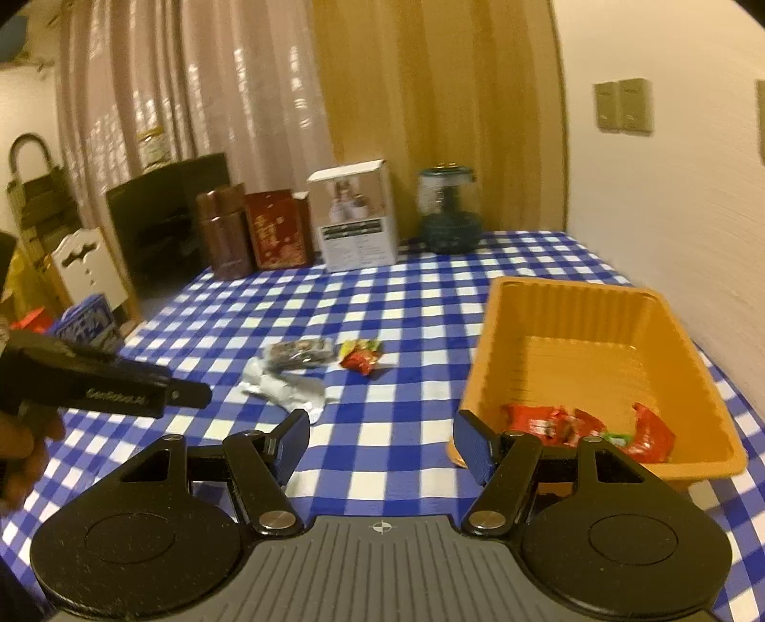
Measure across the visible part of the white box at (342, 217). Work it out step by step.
Real size ≈ 14.8 cm
Edge pixels: (312, 221), (393, 211)
Apparent size = sqrt((393 - 312)^2 + (221 - 211)^2) = 82 px
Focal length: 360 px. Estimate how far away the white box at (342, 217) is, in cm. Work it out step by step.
Depth = focal length * real size / apparent size = 360 * 14.8 / 82 = 65.0 cm
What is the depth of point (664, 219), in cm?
36.7
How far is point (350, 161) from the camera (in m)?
0.683
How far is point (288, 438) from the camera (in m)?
0.104
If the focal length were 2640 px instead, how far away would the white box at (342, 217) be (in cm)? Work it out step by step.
Depth = focal length * real size / apparent size = 2640 * 14.8 / 82 = 476.5 cm
